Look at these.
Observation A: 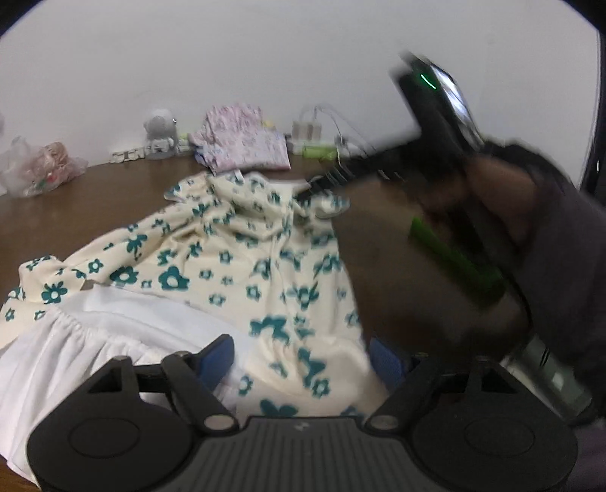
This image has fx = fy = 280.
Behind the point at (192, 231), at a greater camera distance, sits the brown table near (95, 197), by 12.8 centimetres.
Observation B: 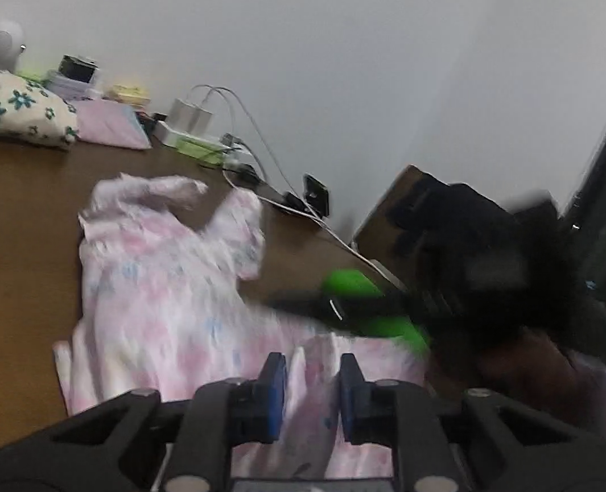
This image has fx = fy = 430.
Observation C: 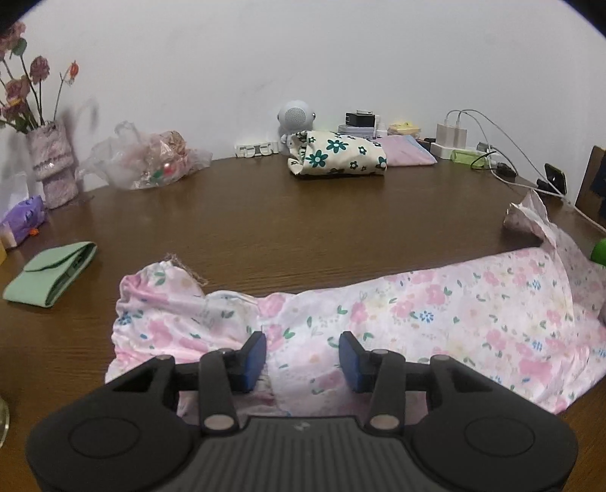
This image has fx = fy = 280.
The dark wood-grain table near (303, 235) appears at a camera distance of 29.3 centimetres.
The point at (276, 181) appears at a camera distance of 44.5 centimetres.
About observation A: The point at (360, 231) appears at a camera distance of 36.0 centimetres.
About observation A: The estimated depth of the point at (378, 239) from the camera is 34.9 centimetres.
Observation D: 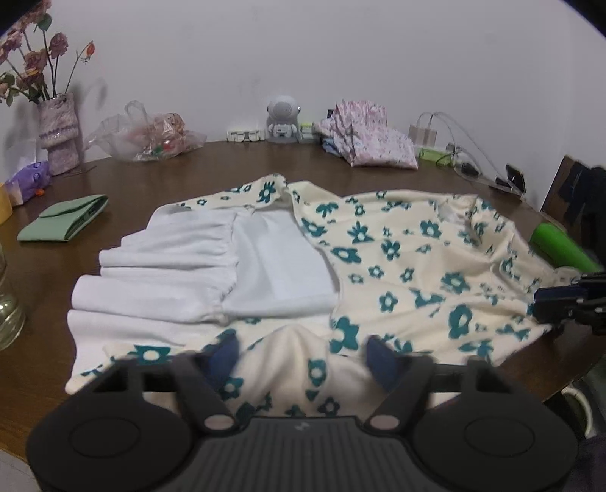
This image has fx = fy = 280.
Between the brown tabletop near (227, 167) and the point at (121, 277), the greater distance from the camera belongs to the brown tabletop near (227, 167).
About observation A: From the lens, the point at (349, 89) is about 74.9 centimetres away.
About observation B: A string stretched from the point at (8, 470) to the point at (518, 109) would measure 148.4 centimetres.
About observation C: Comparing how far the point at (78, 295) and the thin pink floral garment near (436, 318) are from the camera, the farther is the point at (78, 295).
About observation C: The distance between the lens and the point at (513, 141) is 68.2 centimetres.
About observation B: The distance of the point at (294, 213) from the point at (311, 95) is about 45.2 centimetres.
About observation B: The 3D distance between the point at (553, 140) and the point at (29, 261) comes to 139.8 centimetres.
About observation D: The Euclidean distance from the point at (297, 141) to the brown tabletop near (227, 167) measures 28.9 centimetres.
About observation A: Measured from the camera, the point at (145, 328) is 15.6 centimetres away.
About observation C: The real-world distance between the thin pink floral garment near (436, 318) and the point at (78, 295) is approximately 32.1 centimetres.
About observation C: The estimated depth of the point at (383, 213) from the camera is 33.1 centimetres.
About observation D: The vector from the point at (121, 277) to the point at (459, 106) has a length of 101.8 centimetres.
